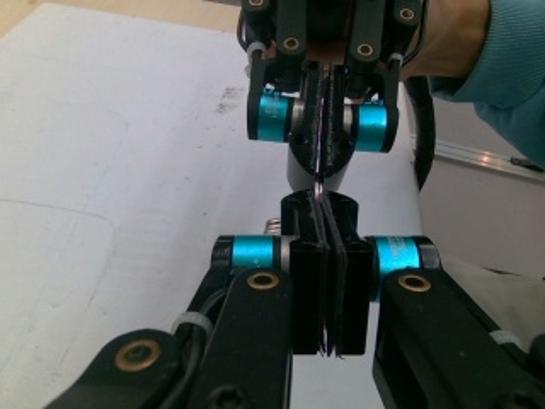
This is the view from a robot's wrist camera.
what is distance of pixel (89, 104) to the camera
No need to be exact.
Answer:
In this image, the depth of pixel (89, 104) is roughly 40cm.
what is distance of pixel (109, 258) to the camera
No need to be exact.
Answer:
In this image, the depth of pixel (109, 258) is roughly 30cm.
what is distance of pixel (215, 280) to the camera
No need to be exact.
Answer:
In this image, the depth of pixel (215, 280) is roughly 8cm.
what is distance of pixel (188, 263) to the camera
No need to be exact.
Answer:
In this image, the depth of pixel (188, 263) is roughly 30cm.
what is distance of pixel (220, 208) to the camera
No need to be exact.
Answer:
In this image, the depth of pixel (220, 208) is roughly 34cm.
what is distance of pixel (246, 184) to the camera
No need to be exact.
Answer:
In this image, the depth of pixel (246, 184) is roughly 36cm.
